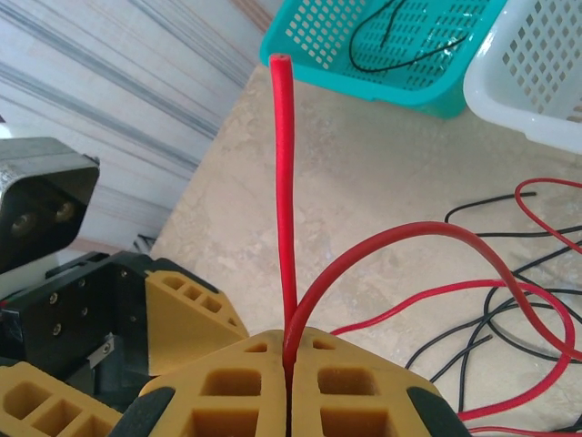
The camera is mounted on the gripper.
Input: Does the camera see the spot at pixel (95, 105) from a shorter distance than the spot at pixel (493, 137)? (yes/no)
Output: no
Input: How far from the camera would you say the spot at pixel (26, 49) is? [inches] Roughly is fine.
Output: approx. 19 inches
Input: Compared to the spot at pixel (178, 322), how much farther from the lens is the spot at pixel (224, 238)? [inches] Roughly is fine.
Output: approx. 14 inches
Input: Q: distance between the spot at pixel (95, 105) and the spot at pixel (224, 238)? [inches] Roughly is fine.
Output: approx. 12 inches
